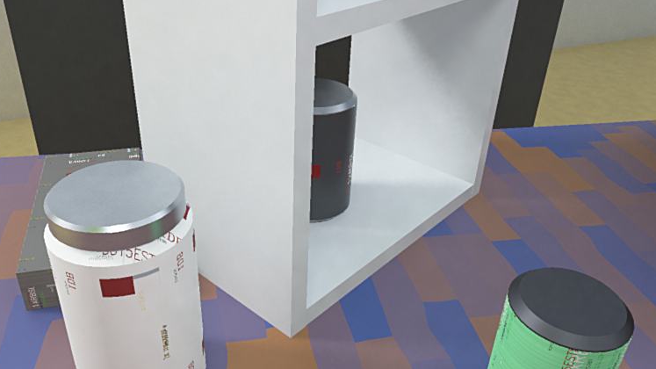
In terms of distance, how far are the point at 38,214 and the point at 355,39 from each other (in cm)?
35.2

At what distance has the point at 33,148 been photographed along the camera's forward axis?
8.146 ft

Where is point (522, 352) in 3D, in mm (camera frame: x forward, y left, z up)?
(259, -85, -74)

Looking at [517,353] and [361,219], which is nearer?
[517,353]

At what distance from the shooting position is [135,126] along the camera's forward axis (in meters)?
1.003

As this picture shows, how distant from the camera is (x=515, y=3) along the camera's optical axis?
1.643 feet

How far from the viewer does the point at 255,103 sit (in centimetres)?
34.5

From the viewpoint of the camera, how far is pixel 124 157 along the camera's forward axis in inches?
21.87

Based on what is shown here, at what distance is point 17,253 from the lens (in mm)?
480

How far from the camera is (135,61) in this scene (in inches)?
16.39

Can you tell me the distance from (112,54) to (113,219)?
73.5 cm

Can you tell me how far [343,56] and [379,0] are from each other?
2.235 feet

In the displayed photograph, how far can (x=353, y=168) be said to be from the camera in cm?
60.1

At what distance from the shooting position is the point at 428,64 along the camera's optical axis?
566mm

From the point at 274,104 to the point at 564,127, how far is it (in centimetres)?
53.5

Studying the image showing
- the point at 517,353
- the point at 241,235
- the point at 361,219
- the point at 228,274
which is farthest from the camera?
the point at 361,219

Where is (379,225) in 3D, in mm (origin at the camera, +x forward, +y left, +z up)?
(514, -46, -36)

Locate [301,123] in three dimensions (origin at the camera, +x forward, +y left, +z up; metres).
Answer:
(0.334, 0.015, 0.035)

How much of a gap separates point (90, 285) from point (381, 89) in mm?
402

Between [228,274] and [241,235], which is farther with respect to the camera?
[228,274]

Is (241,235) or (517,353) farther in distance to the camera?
(241,235)

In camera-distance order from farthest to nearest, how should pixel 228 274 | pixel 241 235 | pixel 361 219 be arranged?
pixel 361 219 > pixel 228 274 > pixel 241 235
